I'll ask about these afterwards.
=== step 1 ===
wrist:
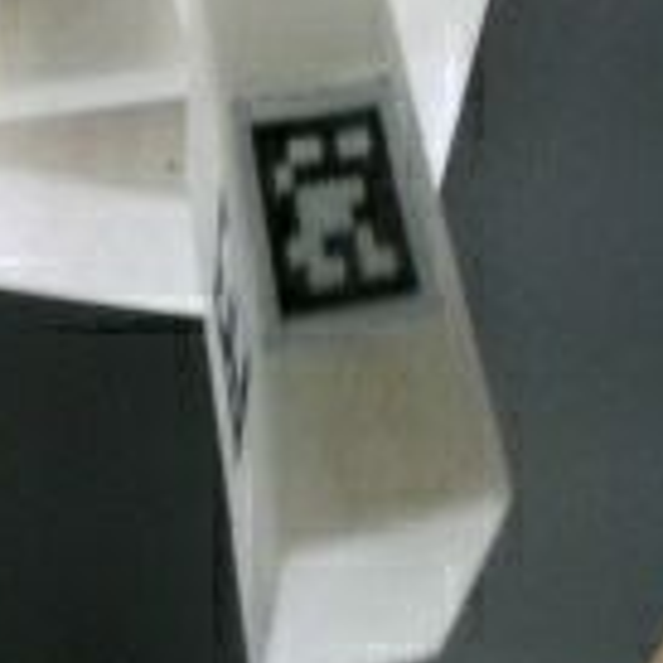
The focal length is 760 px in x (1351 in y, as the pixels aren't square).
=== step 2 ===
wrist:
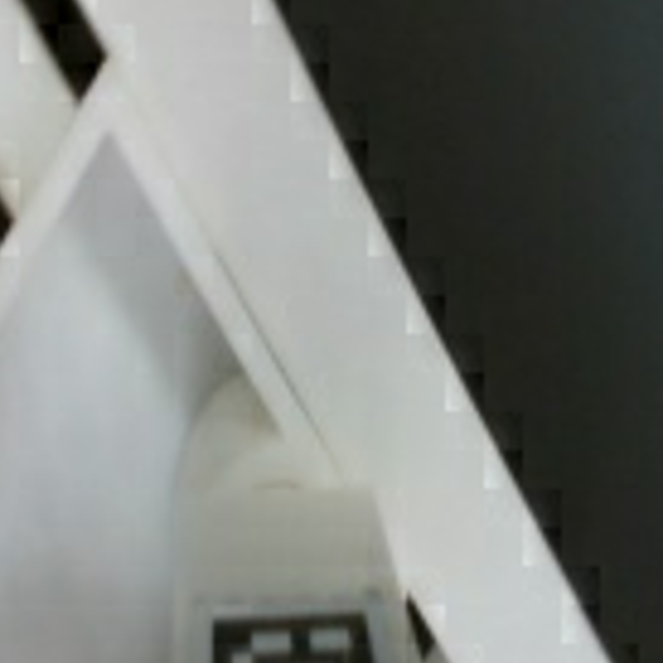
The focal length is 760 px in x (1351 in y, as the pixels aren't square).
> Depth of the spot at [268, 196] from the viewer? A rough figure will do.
About 12cm from the camera.
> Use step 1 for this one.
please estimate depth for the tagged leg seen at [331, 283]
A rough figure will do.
Roughly 10cm.
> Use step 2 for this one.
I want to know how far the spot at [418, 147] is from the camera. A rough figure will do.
15cm or so.
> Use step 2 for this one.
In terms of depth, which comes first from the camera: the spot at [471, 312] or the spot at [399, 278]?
The spot at [399, 278], it seems.
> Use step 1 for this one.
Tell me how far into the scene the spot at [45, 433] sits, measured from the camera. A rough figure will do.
Roughly 24cm.
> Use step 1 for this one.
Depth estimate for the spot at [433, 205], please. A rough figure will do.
Maybe 11cm.
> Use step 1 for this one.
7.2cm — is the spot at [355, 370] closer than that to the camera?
Nope
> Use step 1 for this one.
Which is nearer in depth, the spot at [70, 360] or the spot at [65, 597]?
The spot at [70, 360] is in front.
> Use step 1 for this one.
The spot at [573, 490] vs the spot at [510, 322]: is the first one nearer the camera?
Nope
